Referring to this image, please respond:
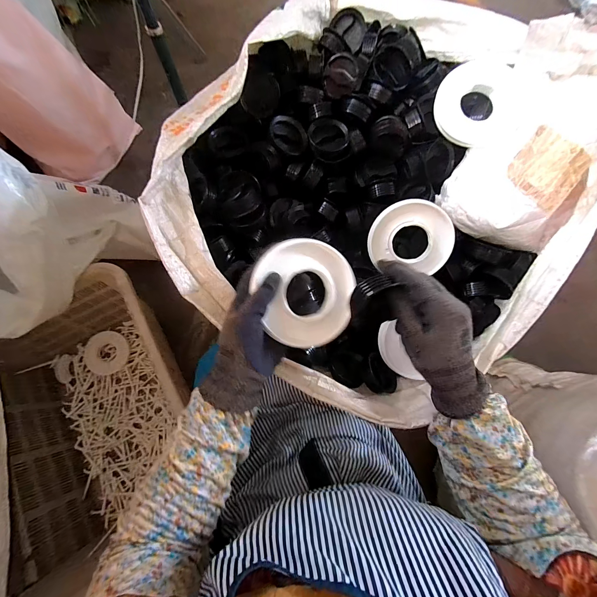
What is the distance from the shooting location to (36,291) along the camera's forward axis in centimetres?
56.2

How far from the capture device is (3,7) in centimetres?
66.2

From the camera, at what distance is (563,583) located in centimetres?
22.5

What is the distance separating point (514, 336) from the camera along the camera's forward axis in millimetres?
360

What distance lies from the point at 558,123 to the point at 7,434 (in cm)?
118.8

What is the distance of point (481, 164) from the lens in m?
0.44

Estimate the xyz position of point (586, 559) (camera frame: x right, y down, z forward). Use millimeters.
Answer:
(247, 224, 239)

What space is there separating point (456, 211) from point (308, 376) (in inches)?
13.88

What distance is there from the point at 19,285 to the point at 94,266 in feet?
0.46

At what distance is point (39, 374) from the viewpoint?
0.79 meters

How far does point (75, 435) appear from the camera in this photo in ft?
2.59

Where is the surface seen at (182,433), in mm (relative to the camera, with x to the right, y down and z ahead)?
(-123, 143, 295)

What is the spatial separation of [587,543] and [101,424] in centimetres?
101.7

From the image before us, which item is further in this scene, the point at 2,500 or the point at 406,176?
the point at 2,500

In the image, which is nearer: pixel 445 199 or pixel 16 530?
pixel 445 199

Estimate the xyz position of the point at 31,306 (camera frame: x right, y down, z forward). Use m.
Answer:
(-0.558, 0.016, 0.583)

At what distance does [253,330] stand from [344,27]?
22.50 inches

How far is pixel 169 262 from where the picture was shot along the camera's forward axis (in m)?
0.36

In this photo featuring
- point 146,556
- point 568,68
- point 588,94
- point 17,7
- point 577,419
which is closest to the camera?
point 146,556

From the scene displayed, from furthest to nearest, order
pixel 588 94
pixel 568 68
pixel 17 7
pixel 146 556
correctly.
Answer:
pixel 17 7
pixel 568 68
pixel 588 94
pixel 146 556

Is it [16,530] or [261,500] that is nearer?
[261,500]

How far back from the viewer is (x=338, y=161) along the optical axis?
46.7 cm

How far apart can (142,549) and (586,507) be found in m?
0.47
